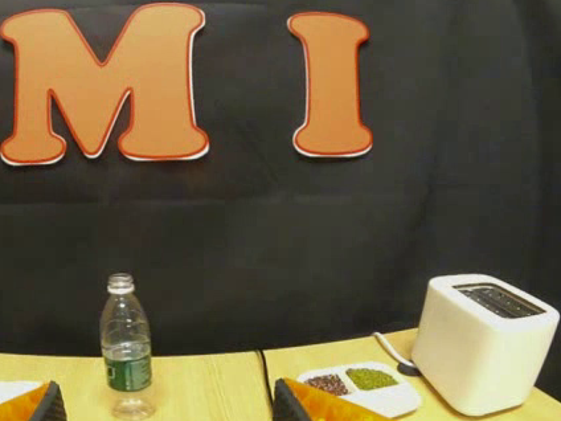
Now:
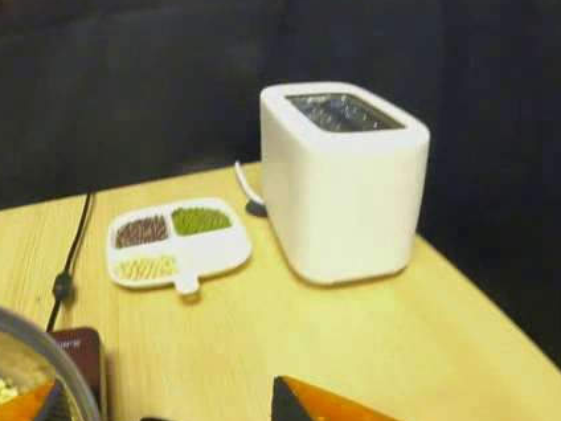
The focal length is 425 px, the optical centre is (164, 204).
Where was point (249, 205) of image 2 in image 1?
[400, 367]
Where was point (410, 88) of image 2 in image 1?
[501, 263]
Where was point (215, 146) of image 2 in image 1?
[352, 317]
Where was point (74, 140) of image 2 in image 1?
[242, 300]
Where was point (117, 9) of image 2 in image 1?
[299, 191]
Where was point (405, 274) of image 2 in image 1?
[524, 407]
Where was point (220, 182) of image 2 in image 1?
[368, 348]
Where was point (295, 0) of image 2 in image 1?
[433, 193]
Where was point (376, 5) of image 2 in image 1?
[486, 195]
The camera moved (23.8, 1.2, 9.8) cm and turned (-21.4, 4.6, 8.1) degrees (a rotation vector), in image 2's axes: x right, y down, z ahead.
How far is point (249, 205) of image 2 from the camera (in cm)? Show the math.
In image 1: (400, 367)
Lens distortion: too large to triangulate
Depth ≈ 52.4 cm
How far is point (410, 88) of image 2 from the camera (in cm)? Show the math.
In image 1: (501, 263)
Lens distortion: too large to triangulate
Depth ≈ 69.6 cm
